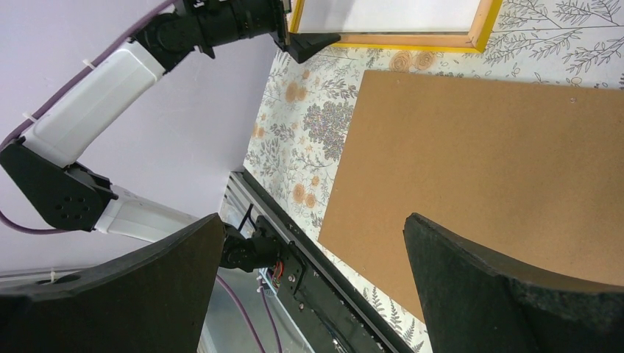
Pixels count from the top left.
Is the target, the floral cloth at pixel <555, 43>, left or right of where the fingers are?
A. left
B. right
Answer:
B.
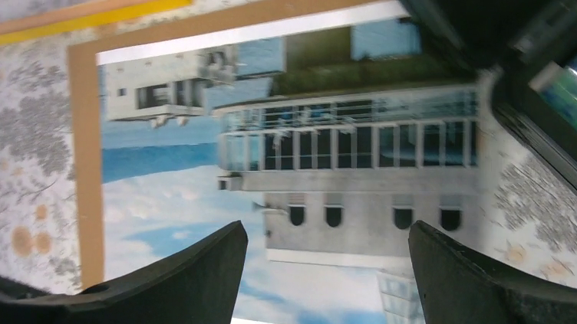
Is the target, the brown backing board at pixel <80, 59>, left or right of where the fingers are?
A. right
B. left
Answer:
B.
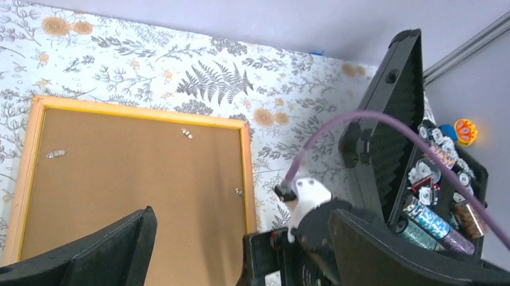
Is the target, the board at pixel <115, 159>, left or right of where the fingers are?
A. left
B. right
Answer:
A.
